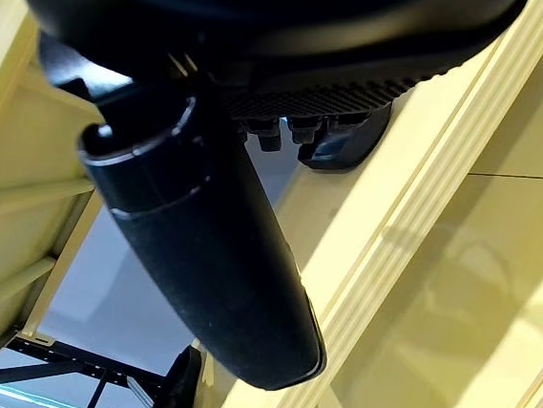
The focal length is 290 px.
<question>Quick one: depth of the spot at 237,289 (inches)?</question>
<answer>It's 2.5 inches away.</answer>
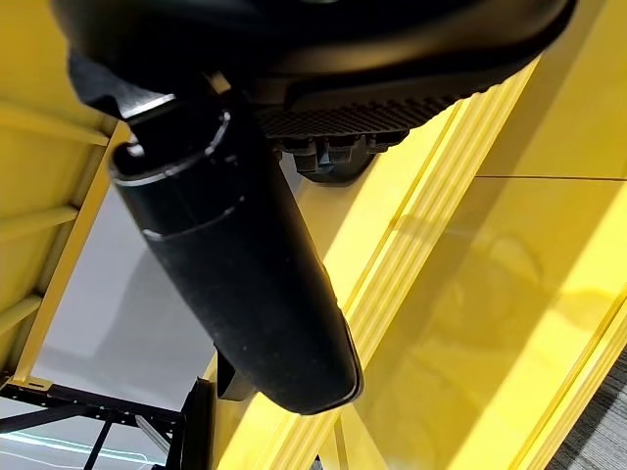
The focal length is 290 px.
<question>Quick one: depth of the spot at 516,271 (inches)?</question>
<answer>It's 20.4 inches away.</answer>
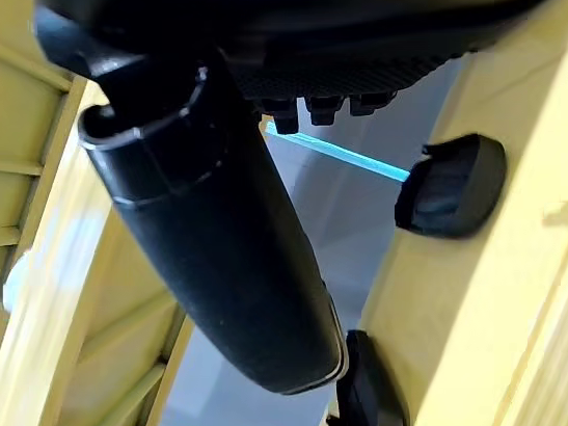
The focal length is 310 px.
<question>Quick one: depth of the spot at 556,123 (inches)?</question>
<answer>It's 10.1 inches away.</answer>
